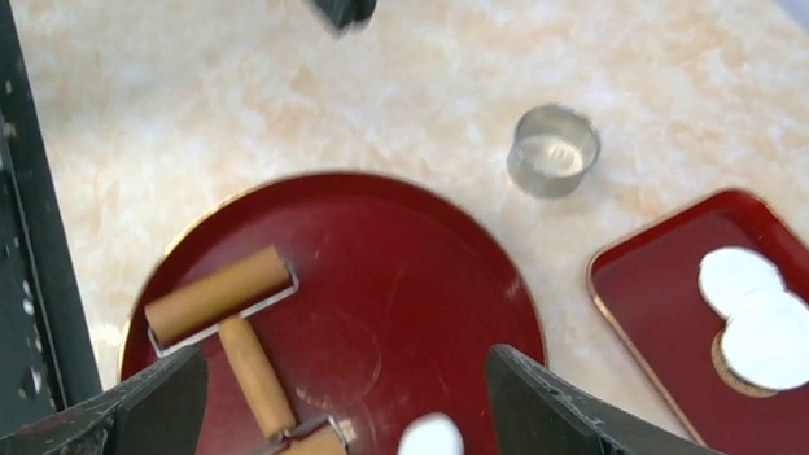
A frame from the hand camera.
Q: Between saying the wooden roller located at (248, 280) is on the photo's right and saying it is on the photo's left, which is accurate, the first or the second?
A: The second
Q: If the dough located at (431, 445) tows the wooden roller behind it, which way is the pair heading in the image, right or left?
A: Right
